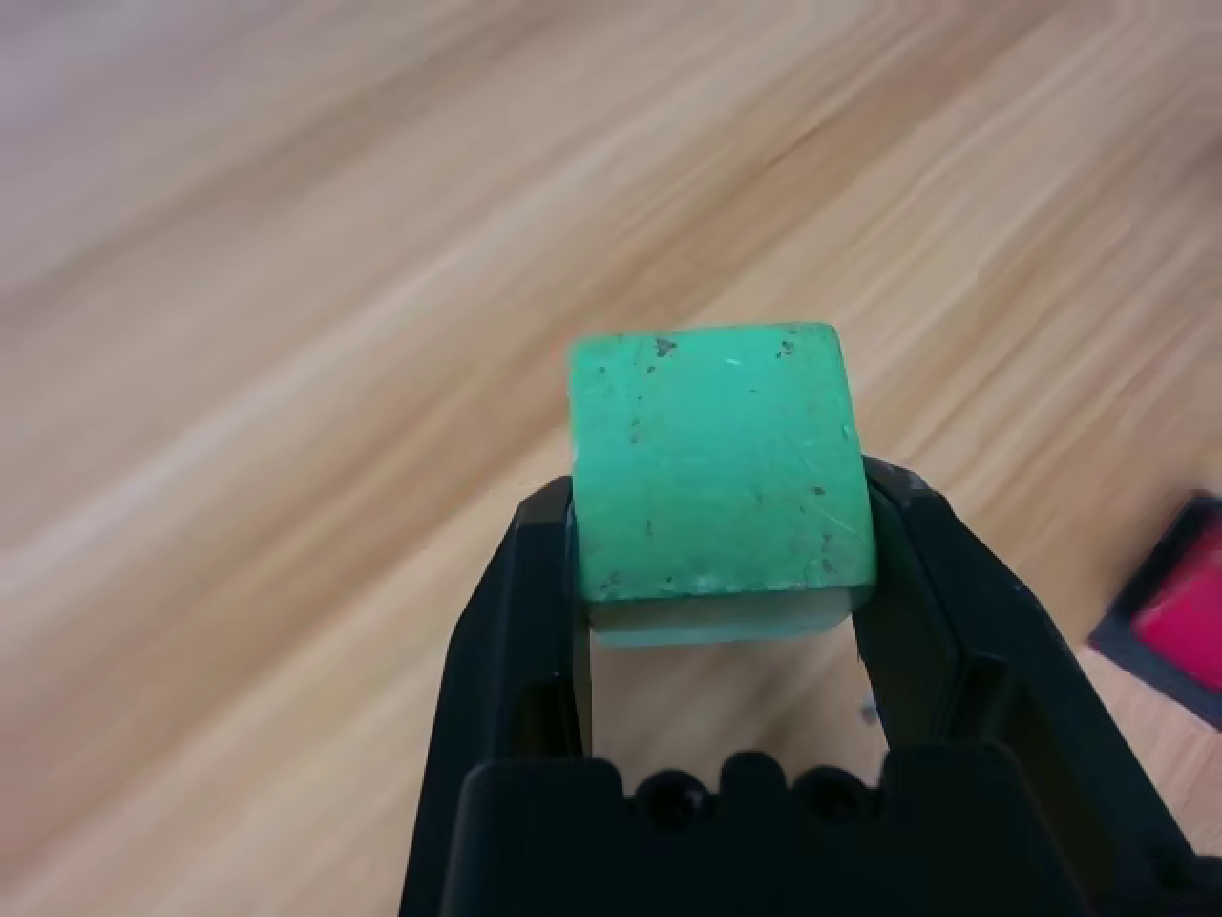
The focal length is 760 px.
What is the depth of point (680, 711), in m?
0.17
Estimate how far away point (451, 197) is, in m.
0.29
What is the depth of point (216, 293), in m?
0.27
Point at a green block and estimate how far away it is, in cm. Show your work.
Position in the image: (722, 501)
Edges: (576, 494), (863, 474)
Span in pixels = √((863 - 576)² + (494 - 474)²) = 288 px
Physical span ≈ 3.9 cm
Distance from the camera = focal length × physical span / span in pixels = 760 × 3.9 / 288 = 10.3 cm
